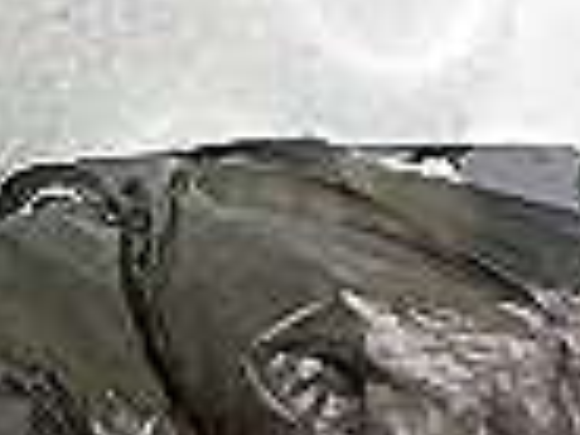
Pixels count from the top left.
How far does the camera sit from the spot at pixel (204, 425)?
about 4.5 in
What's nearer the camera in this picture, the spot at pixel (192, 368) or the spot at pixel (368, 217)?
the spot at pixel (192, 368)
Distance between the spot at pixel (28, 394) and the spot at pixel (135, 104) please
about 29.0 in
